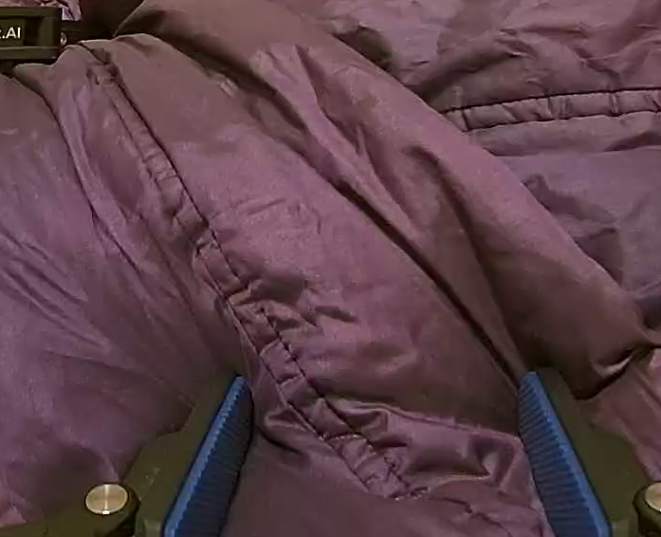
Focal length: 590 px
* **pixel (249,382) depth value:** 10.7 cm
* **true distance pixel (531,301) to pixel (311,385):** 4.3 cm
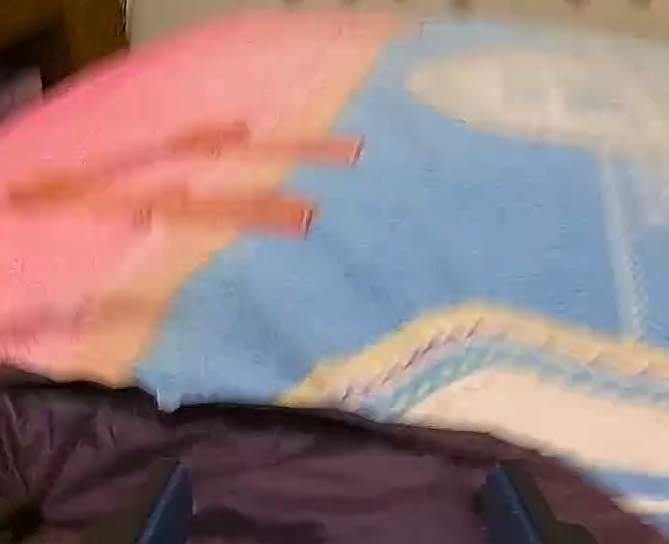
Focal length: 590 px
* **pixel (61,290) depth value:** 32.6 cm
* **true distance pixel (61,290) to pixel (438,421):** 23.2 cm
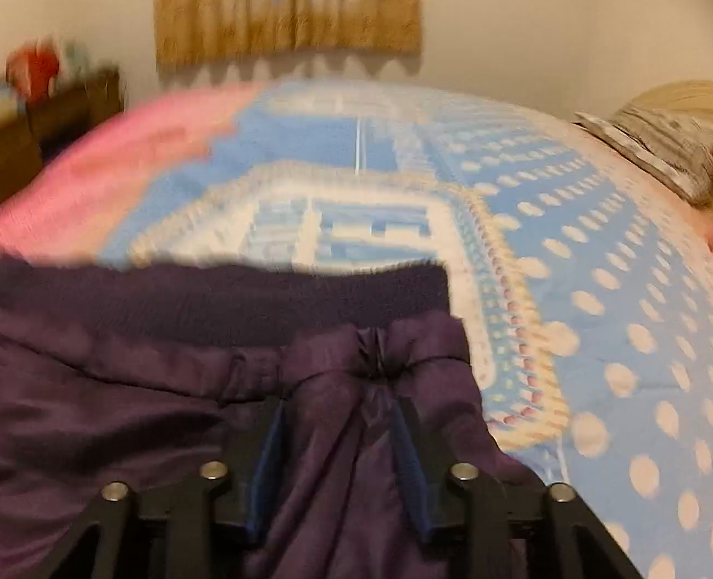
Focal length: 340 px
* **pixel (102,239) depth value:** 27.2 cm
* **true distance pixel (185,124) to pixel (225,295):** 60.8 cm
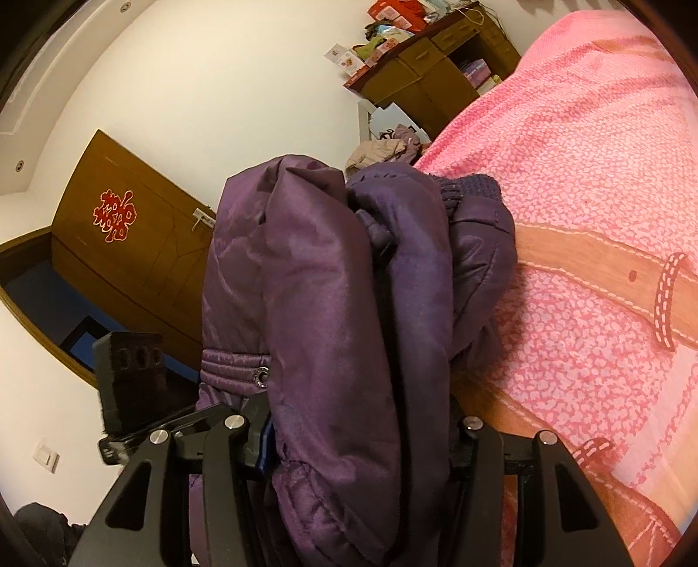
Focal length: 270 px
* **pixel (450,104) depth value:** 102.3 cm
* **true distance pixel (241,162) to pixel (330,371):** 167.7 cm
